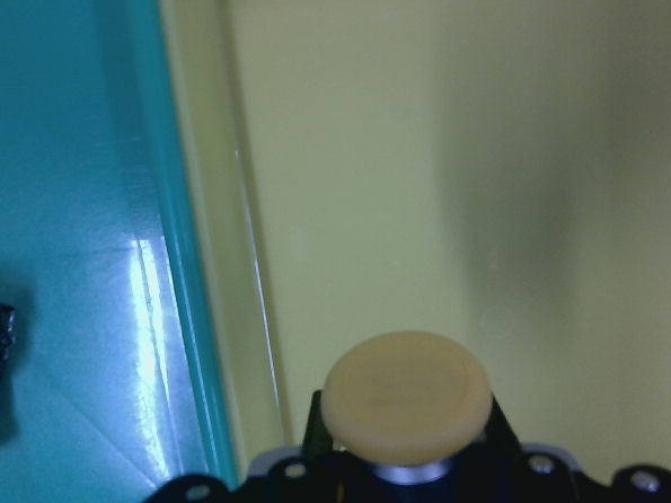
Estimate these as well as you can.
Input: how far up or down should you move the gripper, in its own frame, to line up on the yellow button? Answer in a sentence.
Output: In the gripper frame, the vertical correction needed to align with the yellow button is 2.4cm up.
